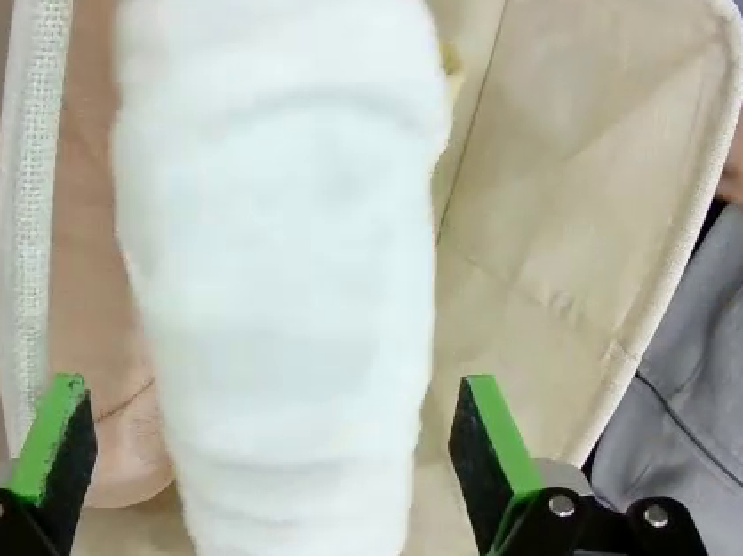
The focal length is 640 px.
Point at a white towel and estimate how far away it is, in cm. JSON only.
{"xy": [279, 134], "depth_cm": 13.3}
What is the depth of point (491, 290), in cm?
29.7
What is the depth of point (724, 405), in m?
0.377
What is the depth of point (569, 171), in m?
0.257
